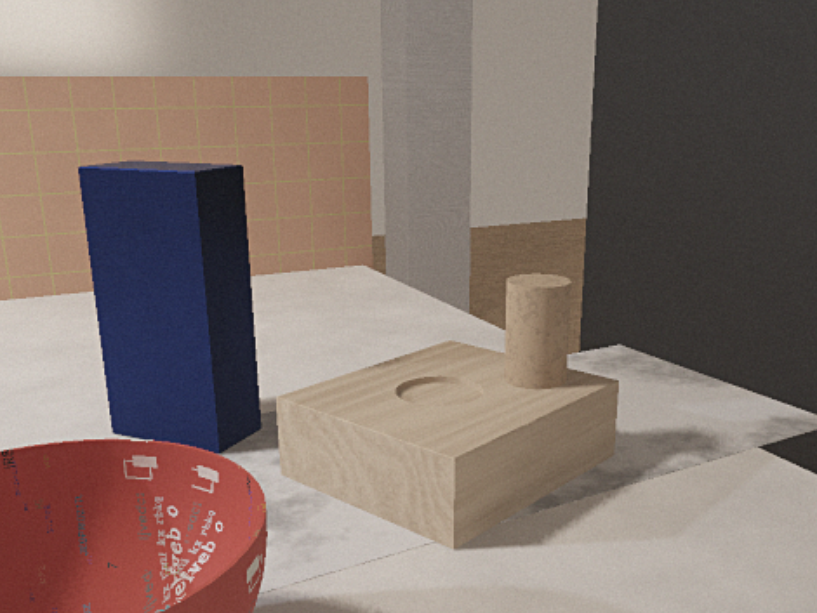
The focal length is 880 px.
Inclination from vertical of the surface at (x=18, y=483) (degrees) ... 7 degrees
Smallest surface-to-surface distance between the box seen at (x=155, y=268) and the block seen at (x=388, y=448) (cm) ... 5 centimeters
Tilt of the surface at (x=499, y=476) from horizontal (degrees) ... 90 degrees
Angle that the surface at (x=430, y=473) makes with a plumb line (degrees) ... 0 degrees
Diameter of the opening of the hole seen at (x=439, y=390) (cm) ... 5 centimeters
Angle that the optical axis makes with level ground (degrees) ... 14 degrees
